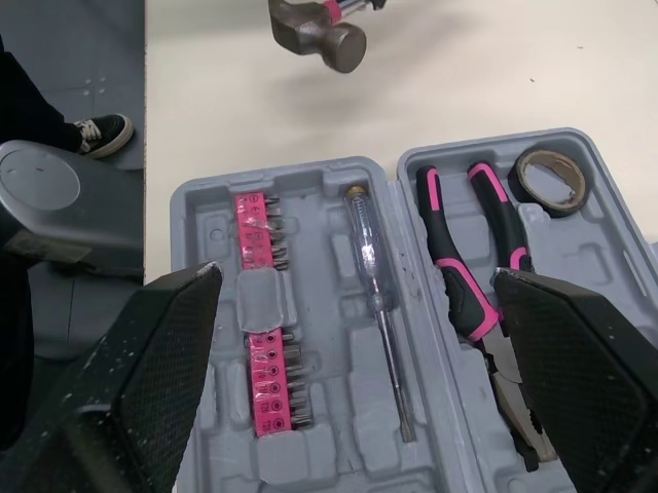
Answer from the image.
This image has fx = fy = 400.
Query: Which lies at a shorter distance from the camera: the point at 511,281 or the point at 469,52?
[A] the point at 511,281
[B] the point at 469,52
Result: [A] the point at 511,281
Query: Depth of the point at 62,193 from the viewer?
[A] 163 mm
[B] 317 mm
[C] 617 mm
Result: [B] 317 mm
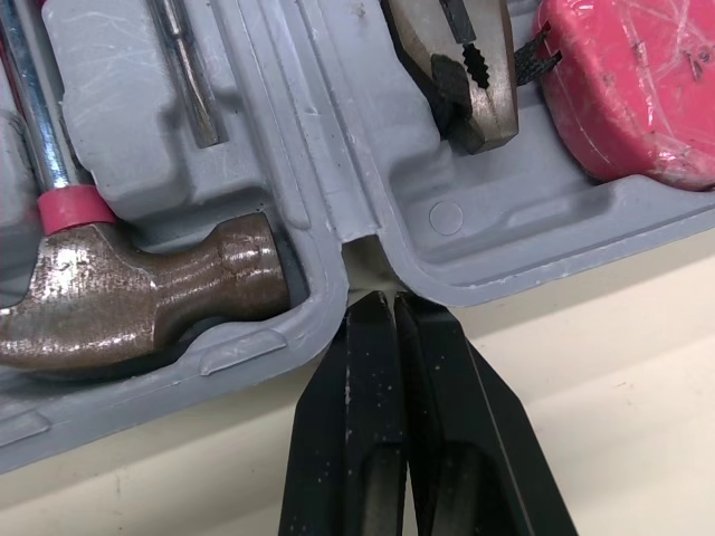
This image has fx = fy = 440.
Query: Depth of the pink tape measure near 626,91 from the viewer?
[A] 48 mm
[B] 178 mm
[C] 92 mm
Result: [C] 92 mm
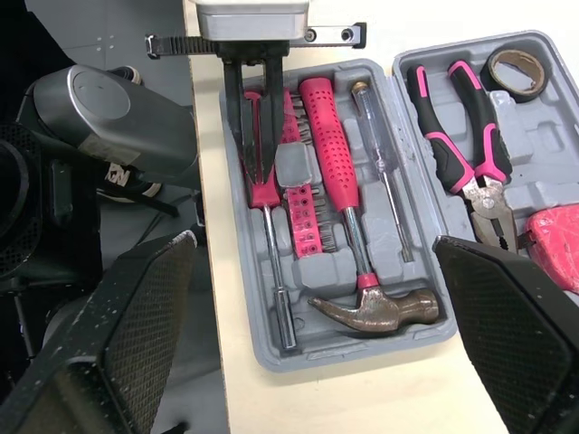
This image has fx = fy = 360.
Query: Depth of the pliers near 489,143 from the viewer?
[A] 234 mm
[B] 457 mm
[C] 894 mm
[D] 1747 mm
Result: [A] 234 mm
